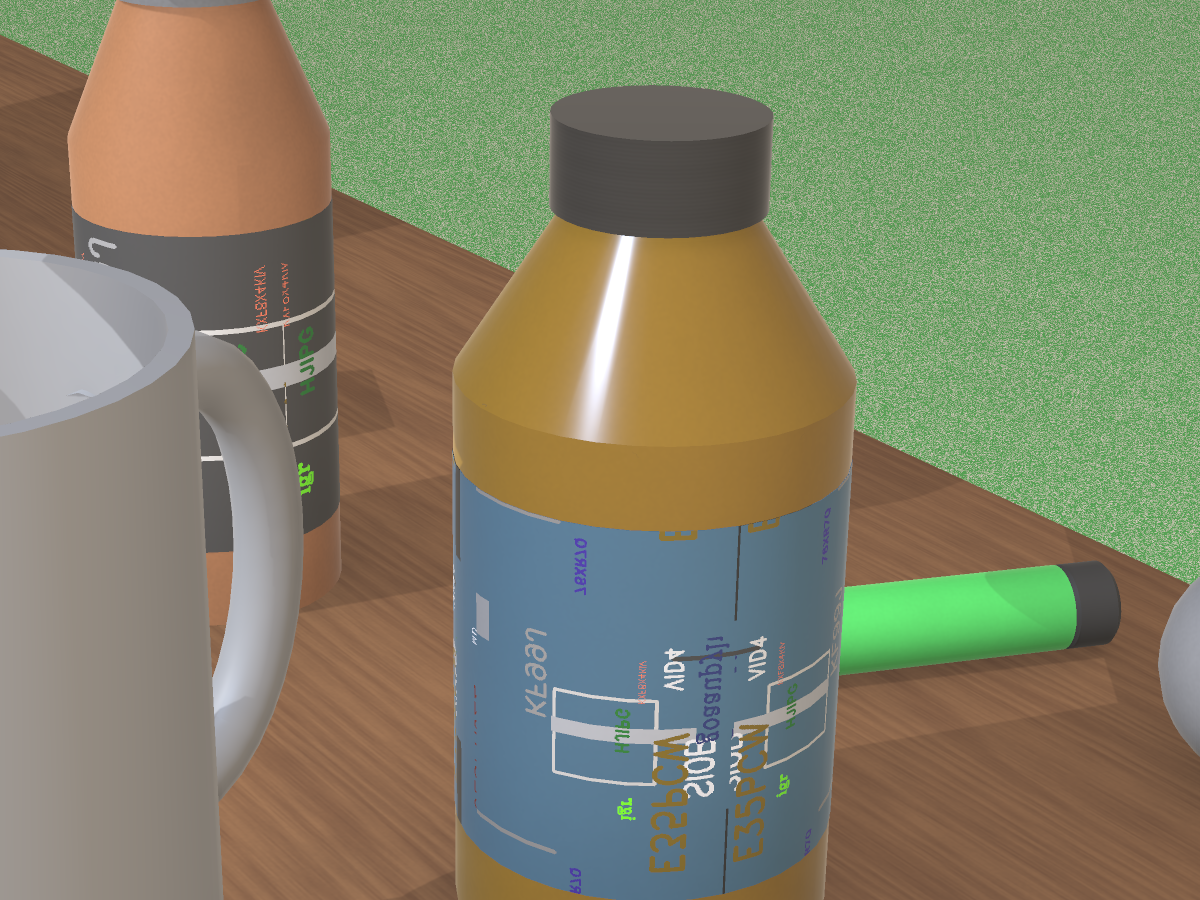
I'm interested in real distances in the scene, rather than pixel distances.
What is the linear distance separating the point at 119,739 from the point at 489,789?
8.4cm

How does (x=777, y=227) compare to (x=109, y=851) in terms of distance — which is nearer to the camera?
(x=109, y=851)

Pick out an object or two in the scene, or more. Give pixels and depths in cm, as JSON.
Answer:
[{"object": "bottle", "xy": [649, 528], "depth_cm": 31.0}]

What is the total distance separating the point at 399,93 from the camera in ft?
13.003

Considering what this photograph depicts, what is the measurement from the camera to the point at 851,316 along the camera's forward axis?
9.683 feet

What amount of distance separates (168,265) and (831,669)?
0.147 meters

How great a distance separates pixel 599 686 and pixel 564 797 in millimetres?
19

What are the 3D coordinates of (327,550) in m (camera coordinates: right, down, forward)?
(-0.052, 0.019, 0.452)

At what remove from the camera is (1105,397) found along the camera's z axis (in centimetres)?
270.6

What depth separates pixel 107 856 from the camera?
0.268 m

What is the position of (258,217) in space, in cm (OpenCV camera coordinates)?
(-6.0, -4.1, 41.5)

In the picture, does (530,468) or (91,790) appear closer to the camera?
(91,790)

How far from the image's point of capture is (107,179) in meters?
0.413

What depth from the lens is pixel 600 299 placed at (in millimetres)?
310

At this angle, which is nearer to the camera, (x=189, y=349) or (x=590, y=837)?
(x=189, y=349)

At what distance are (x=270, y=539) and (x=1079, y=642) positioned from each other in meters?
0.168

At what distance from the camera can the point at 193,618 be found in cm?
27.6

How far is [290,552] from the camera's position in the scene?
33.7 centimetres
